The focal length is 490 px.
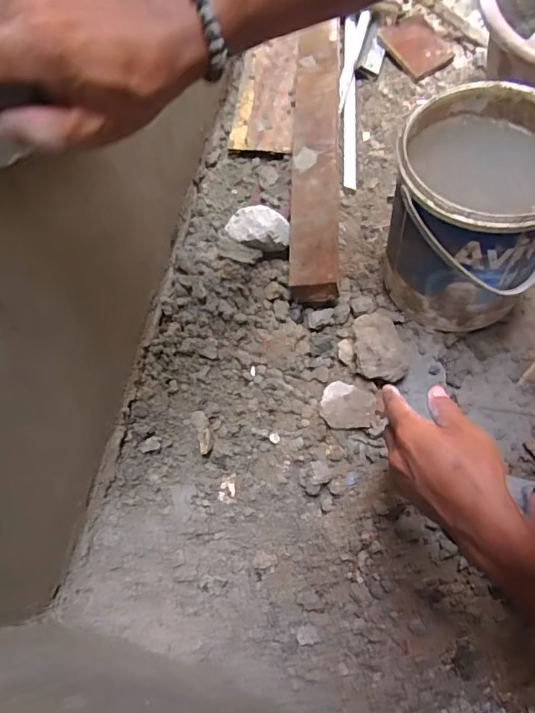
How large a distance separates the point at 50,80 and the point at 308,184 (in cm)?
40.7

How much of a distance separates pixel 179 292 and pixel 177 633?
40.3 centimetres

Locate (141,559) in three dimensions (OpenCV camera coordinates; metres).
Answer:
(-0.135, 0.226, 0.517)

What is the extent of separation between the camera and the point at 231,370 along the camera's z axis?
597 millimetres

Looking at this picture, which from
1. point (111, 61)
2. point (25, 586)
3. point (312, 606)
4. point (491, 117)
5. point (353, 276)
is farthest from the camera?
point (353, 276)

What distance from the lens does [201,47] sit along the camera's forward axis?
315mm

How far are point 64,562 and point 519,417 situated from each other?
1.722 feet

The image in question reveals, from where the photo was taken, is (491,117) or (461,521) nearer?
(461,521)

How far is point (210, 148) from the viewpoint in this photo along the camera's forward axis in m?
0.747

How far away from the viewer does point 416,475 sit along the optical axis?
347 millimetres

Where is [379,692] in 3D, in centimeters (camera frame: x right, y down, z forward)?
(11.3, 34.0, 44.2)

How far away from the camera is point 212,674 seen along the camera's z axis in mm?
452

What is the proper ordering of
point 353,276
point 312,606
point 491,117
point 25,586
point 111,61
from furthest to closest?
point 353,276, point 491,117, point 312,606, point 25,586, point 111,61

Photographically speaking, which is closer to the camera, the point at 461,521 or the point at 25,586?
the point at 461,521

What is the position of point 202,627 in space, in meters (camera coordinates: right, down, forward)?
(-0.066, 0.288, 0.485)

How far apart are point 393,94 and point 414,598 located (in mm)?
702

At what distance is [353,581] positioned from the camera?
0.493m

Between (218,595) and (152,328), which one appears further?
(152,328)

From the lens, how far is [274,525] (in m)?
0.526

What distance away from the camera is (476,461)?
1.093ft

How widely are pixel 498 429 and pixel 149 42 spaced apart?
49.5cm

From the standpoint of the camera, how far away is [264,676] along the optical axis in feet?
1.492

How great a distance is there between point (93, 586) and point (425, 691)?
0.354 metres
